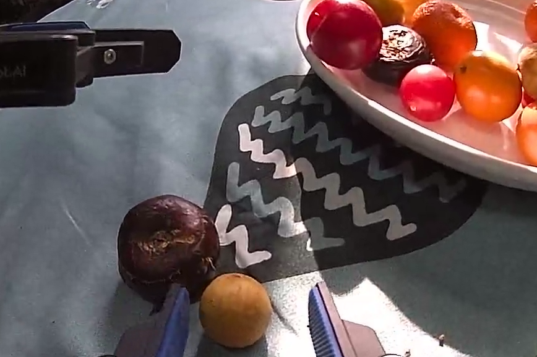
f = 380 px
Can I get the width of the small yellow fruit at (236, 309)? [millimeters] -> About 24 mm.
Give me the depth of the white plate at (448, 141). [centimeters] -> About 13.2 cm.
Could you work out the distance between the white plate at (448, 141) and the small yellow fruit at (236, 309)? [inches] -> About 4.0 in.
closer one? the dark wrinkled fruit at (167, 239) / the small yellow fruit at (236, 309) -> The small yellow fruit.
